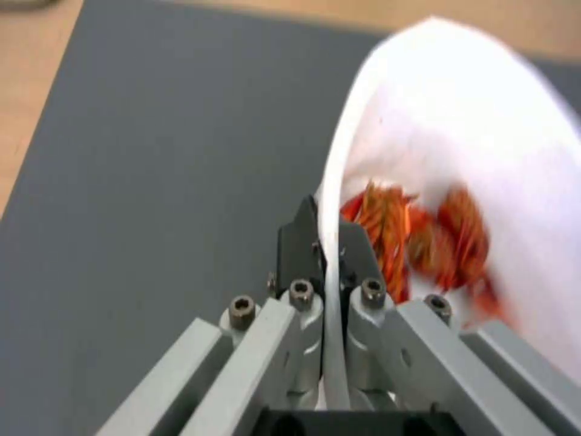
Comparing the spot at (388, 191) with the spot at (69, 43), the object at greater depth is the spot at (69, 43).
Comparing how far the spot at (505, 162) and the spot at (354, 22) are from the camera, the farther is the spot at (354, 22).
The spot at (131, 381) is at a depth of 19.8 centimeters.
The camera is separated from the spot at (20, 79) by 27.9 centimeters.
